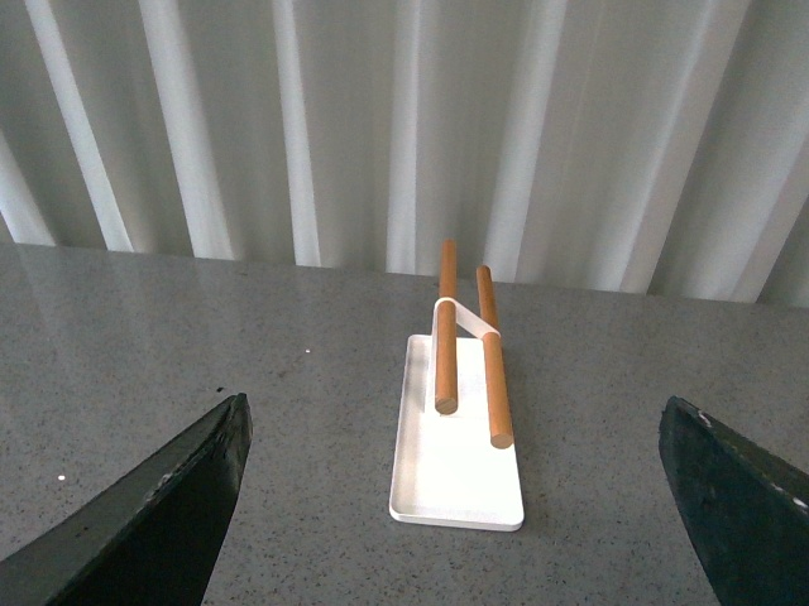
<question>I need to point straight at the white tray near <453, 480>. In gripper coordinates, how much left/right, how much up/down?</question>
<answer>3.4 cm to the right, 27.2 cm down</answer>
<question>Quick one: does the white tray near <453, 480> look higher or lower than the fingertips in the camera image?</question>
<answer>lower</answer>
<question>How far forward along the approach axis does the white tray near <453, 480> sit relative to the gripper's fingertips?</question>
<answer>22.3 cm</answer>
